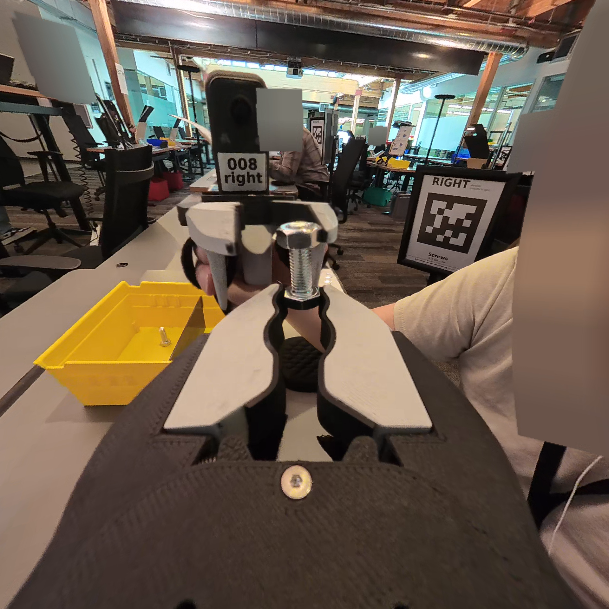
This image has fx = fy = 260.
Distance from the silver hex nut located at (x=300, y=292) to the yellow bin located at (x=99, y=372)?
0.348 m
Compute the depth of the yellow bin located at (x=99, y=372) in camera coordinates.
0.326 m
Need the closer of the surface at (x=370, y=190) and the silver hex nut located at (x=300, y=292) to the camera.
the silver hex nut located at (x=300, y=292)
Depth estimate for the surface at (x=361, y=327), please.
0.097 m
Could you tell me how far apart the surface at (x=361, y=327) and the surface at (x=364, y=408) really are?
0.035 m
